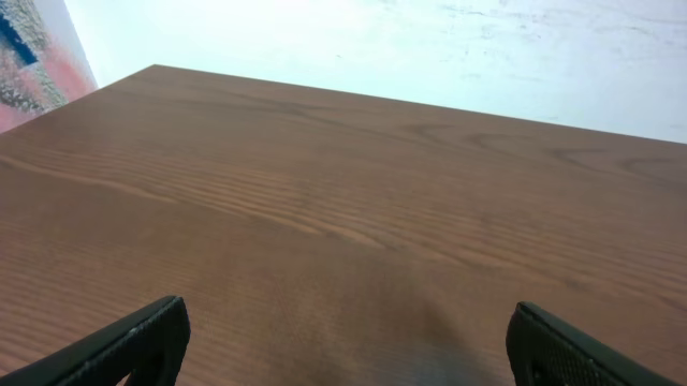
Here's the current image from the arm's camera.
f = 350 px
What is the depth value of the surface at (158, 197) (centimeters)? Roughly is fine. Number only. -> 37
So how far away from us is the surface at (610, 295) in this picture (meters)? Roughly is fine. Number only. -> 0.30
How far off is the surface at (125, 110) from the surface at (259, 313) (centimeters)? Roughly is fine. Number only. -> 43
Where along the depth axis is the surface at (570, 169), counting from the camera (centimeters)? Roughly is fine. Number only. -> 46
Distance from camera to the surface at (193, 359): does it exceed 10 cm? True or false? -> True
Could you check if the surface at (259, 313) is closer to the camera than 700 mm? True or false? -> True
